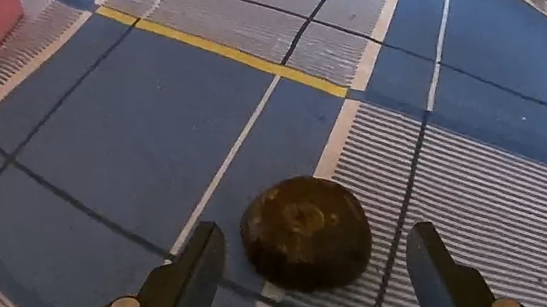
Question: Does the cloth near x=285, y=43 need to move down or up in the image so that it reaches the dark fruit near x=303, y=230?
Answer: down

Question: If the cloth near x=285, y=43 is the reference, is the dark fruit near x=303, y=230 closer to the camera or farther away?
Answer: closer

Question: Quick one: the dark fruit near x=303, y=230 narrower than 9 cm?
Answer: yes

